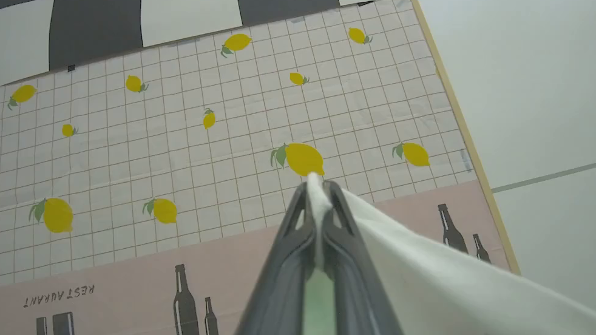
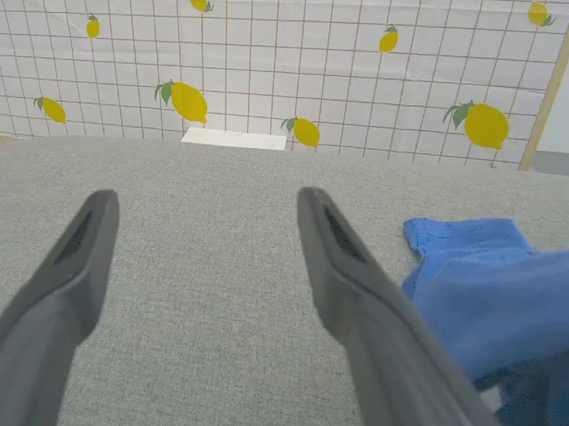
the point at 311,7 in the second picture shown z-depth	0.834 m
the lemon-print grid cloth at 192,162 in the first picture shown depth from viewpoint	0.704 m
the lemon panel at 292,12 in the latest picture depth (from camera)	0.841 m
